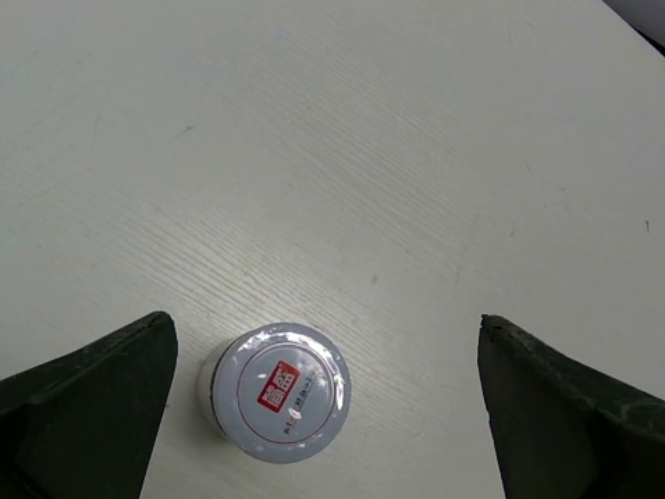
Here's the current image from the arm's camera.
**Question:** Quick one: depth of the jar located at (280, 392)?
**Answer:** 23.7 cm.

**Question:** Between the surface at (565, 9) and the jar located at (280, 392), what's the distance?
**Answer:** 42.9 cm.

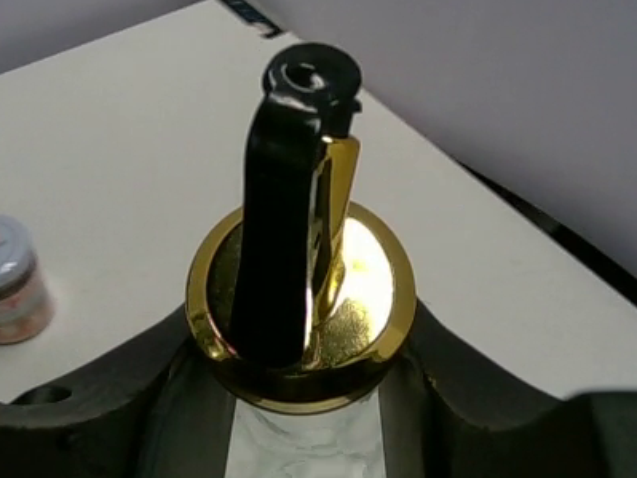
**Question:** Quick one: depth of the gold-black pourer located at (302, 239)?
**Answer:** 9.4 cm.

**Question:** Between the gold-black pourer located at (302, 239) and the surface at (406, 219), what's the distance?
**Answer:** 56.0 cm.

